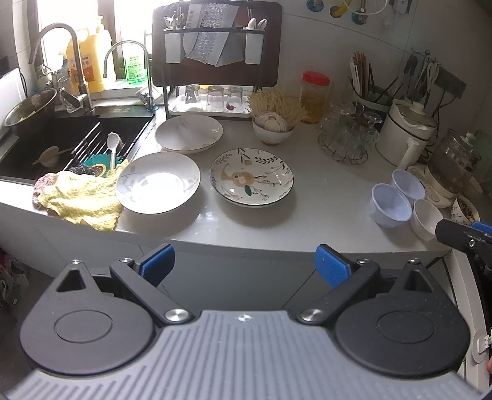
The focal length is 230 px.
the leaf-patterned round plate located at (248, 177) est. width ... 18.1 centimeters
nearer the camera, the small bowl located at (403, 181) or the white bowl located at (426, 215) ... The white bowl
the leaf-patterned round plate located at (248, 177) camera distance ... 52.0 centimeters
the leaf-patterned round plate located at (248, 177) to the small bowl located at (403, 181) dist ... 45.3 centimeters
